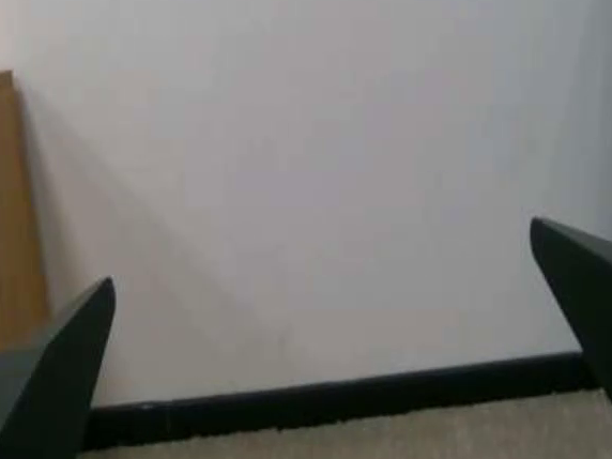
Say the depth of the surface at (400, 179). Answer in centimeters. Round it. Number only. 73
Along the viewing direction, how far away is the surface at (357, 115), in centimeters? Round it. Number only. 70
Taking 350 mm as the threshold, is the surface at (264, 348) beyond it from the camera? Yes
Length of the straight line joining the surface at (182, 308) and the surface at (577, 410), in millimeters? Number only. 599
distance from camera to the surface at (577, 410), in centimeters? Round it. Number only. 80
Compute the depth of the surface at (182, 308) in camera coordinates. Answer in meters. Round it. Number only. 0.75
